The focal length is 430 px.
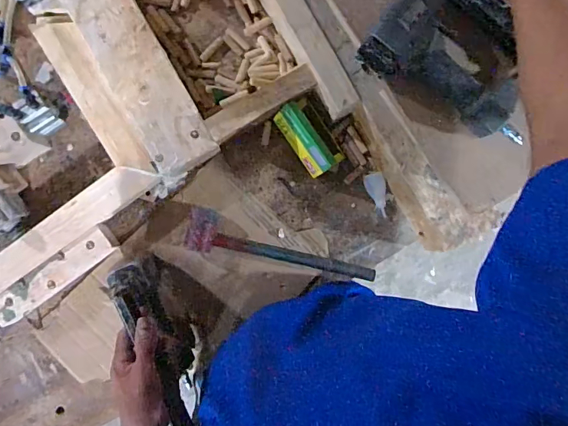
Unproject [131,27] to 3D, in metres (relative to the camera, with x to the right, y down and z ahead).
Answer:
(-0.236, -0.288, 0.662)

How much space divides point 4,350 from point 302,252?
20.19 inches

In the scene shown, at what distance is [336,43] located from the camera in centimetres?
63.0

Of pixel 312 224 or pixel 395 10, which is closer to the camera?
pixel 395 10

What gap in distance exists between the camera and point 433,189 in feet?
2.120

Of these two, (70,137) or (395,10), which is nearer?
(395,10)

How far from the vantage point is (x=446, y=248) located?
65.2 centimetres

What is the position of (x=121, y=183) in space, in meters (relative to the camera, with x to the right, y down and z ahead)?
(-0.254, -0.046, 0.668)

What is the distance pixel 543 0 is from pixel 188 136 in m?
0.476

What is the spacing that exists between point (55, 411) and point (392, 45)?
75.8 cm

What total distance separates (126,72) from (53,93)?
5.90 inches

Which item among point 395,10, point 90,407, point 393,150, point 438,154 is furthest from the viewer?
point 90,407

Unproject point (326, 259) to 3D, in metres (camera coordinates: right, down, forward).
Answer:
(0.073, 0.080, 0.734)

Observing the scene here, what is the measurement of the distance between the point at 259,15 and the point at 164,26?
0.515 ft

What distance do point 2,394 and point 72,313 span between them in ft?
0.571

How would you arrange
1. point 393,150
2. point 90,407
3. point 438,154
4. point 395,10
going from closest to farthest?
point 395,10 → point 438,154 → point 393,150 → point 90,407

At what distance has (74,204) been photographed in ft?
2.158

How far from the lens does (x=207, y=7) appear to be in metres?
0.723

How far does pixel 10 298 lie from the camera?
0.654m

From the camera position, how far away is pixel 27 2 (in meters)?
0.657

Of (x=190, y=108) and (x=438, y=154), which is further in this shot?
(x=190, y=108)

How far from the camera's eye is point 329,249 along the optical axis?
735mm

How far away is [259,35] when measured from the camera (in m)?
0.711
